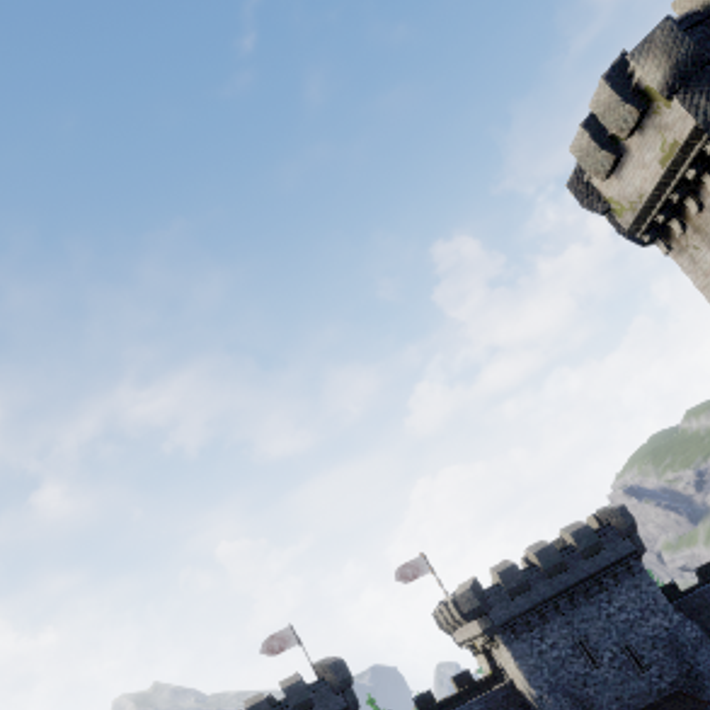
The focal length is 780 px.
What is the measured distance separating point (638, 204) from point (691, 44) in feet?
18.7

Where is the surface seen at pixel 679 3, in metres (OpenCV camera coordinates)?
(9.48, -10.29, 28.41)

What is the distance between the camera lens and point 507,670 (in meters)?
48.7

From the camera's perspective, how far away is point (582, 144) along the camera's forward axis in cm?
3129

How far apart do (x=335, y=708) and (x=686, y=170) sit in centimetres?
3312

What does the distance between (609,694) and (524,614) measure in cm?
643

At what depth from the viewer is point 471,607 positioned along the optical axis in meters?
47.2

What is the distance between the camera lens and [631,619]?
47991 mm

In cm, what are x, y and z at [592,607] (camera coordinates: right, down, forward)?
(1392, 1571, 4818)

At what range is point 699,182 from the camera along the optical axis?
94.7ft

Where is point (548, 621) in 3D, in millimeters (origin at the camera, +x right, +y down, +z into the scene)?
(11321, 16500, 47457)

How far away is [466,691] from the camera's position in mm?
51450

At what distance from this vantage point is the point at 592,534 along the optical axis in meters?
49.1

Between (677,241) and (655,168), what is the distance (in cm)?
299

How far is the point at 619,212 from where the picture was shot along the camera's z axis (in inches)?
1260

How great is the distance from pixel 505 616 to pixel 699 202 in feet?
90.3

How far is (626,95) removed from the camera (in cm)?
2867

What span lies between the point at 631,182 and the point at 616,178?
721 millimetres
